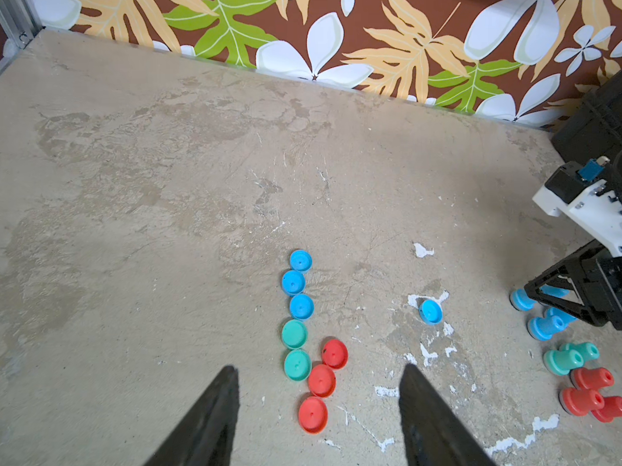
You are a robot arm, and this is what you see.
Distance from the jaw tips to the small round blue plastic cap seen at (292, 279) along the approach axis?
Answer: 201 mm.
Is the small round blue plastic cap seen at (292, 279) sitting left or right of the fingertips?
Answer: Left.
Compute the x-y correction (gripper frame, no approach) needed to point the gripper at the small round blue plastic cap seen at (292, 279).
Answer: Left by 33 mm / down by 120 mm.
